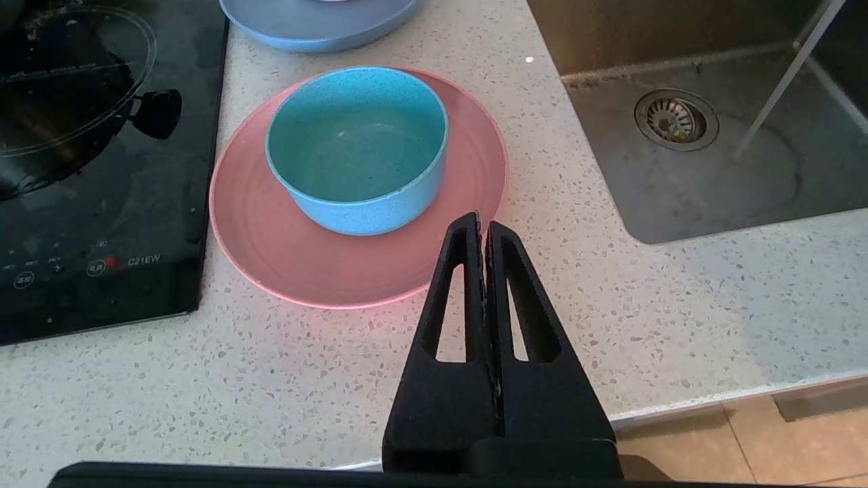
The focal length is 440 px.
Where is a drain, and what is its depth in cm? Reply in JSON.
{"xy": [676, 117], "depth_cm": 56.0}
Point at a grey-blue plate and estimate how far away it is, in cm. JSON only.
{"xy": [302, 26], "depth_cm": 34.4}
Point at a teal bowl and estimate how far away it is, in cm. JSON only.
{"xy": [357, 136], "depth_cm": 27.3}
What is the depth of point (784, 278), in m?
0.247
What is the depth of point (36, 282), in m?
0.245
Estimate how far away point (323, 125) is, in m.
0.266
